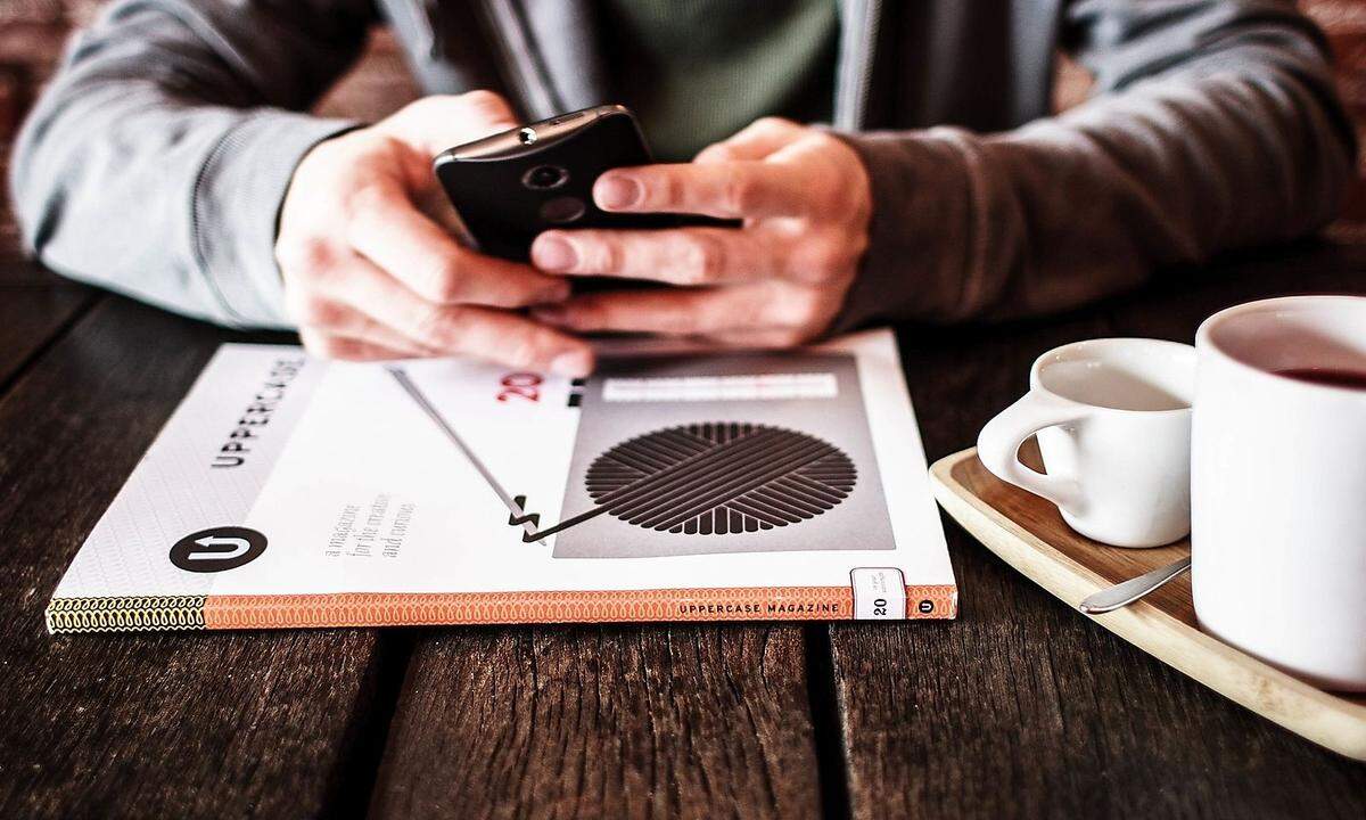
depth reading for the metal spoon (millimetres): 403
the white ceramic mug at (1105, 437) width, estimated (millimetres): 62
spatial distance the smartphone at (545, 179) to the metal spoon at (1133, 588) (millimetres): 226
